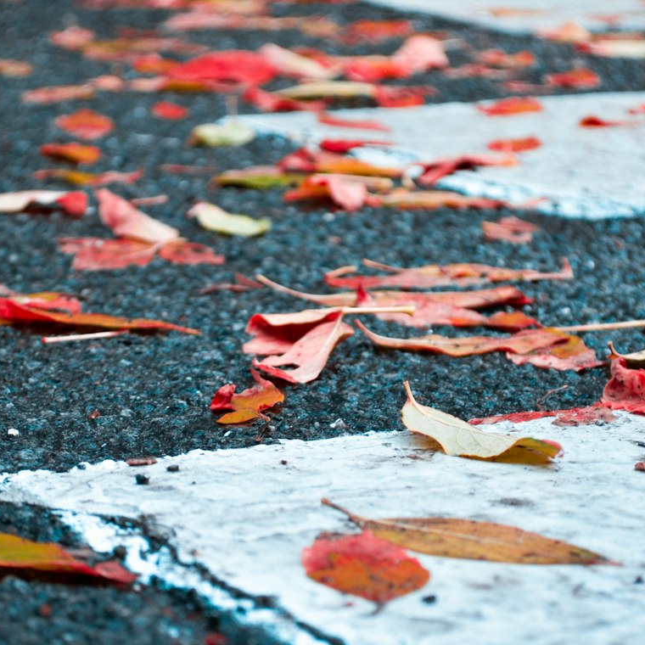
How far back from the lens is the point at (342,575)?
661mm
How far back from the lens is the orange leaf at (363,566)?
665mm
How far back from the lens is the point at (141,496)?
719mm
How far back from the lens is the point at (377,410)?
814mm
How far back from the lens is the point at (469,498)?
716mm
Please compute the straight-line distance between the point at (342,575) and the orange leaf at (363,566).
8mm
